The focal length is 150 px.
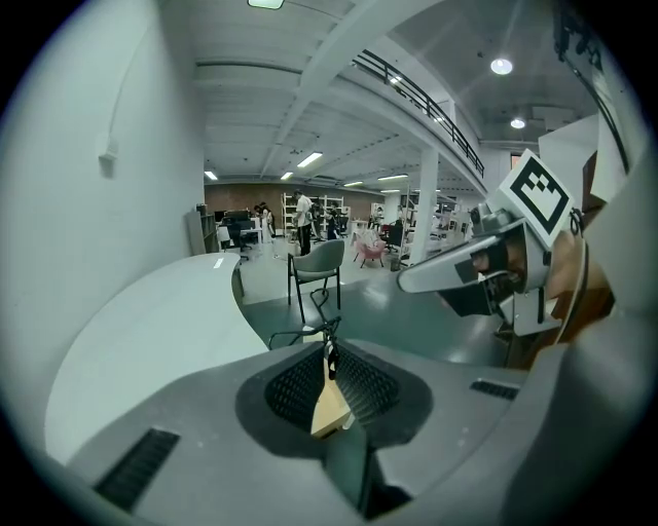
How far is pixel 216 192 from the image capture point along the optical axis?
4571 mm

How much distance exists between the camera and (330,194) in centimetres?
518.6

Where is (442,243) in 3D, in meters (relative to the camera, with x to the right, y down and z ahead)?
(3.389, -0.627, 3.946)

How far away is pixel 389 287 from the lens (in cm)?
227.5

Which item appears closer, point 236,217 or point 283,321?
point 283,321

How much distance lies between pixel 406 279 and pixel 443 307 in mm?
2231

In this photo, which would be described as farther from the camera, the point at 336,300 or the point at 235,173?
the point at 235,173

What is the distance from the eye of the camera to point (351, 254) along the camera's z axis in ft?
15.350

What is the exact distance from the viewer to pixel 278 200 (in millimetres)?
5410

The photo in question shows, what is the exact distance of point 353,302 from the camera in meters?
1.854

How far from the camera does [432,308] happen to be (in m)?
1.731

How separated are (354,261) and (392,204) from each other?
2869mm

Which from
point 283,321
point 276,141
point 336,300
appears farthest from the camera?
point 276,141

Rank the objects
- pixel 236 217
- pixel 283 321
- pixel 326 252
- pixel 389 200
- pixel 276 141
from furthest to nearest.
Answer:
pixel 389 200 > pixel 236 217 > pixel 276 141 > pixel 283 321 > pixel 326 252

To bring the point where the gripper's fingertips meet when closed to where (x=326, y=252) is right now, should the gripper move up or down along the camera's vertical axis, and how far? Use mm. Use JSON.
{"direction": "up", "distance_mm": 156}

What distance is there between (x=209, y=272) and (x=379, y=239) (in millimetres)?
3920

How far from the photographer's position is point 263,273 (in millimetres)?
3036

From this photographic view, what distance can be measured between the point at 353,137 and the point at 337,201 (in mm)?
2488

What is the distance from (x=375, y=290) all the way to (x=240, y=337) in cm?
207.6

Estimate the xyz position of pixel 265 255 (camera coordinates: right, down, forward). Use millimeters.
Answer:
(-1734, -283, 4240)

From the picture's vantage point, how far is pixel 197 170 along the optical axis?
57.52 inches

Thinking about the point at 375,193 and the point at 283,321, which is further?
the point at 375,193

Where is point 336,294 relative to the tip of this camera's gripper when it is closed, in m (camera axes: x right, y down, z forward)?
(0.117, 0.324, 1.880)

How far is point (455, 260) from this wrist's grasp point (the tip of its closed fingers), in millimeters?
117

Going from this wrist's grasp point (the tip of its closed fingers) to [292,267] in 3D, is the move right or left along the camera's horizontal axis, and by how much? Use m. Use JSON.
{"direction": "left", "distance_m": 0.328}

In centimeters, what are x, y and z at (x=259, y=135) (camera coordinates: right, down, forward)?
(-134.4, -260.4, 242.8)

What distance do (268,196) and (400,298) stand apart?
5.423 meters
